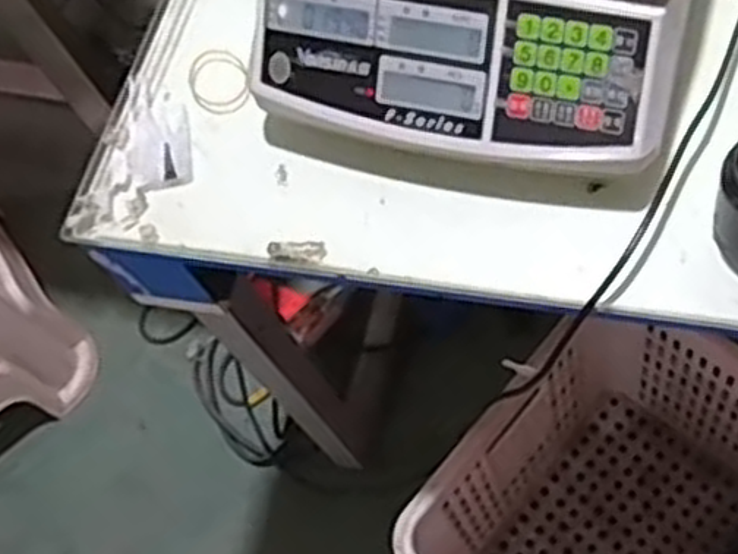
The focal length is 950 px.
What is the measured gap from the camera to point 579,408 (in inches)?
46.10

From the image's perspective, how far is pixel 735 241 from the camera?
580 millimetres

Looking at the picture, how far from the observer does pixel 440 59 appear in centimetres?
61.4

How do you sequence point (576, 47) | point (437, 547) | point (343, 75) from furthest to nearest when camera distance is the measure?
point (437, 547) > point (343, 75) > point (576, 47)

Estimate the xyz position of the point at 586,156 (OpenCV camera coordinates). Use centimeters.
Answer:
(13.9, -7.7, 59.3)

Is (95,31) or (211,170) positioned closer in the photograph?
(211,170)

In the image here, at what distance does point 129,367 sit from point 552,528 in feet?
2.035

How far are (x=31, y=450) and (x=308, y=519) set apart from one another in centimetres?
37.9

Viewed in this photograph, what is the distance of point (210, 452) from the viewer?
4.256 ft

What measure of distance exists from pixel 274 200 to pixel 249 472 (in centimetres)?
67.1

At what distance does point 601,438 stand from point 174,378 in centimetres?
57.8

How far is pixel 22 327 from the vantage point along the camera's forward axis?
1.314 m

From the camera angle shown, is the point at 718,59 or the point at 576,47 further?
the point at 718,59

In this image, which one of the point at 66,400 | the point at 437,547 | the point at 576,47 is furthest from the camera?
the point at 66,400

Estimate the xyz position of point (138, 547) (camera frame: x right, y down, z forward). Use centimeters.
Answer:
(-27.4, 33.6, 125.0)

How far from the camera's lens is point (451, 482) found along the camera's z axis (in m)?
0.897

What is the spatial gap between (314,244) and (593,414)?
63.6 cm

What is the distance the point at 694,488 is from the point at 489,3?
0.745 metres

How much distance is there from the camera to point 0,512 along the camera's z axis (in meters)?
1.304

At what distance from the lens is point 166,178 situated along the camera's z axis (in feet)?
2.303

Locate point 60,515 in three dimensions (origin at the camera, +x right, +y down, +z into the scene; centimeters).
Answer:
(-37.3, 30.1, 129.0)

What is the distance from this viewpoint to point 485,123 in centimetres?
61.1

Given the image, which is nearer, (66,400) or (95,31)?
(66,400)
